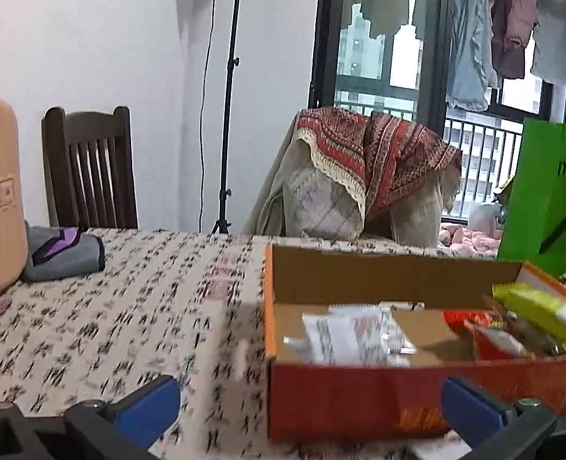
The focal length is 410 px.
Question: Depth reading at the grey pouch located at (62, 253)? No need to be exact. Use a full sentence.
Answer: Along the camera's viewing axis, the grey pouch located at (62, 253) is 535 mm out.

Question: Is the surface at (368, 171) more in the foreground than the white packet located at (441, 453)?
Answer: no

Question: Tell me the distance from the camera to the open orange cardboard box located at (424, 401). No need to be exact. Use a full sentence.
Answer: From the viewpoint of this photo, the open orange cardboard box located at (424, 401) is 242 mm away.

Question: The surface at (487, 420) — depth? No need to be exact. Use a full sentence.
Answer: The surface at (487, 420) has a depth from the camera of 94 mm.

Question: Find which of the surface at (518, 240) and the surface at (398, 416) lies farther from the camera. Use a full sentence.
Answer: In terms of distance to the camera, between the surface at (518, 240) and the surface at (398, 416) the larger belongs to the surface at (518, 240).

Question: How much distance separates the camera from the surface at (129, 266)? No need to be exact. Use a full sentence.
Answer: Seen from the camera, the surface at (129, 266) lies at a depth of 551 mm.

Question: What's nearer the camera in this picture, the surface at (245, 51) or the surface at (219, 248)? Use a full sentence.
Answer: Between the surface at (219, 248) and the surface at (245, 51), the nearer to the camera turns out to be the surface at (219, 248).

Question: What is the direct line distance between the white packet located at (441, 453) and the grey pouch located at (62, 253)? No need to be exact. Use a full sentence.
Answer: The direct distance between the white packet located at (441, 453) and the grey pouch located at (62, 253) works out to 537 mm.

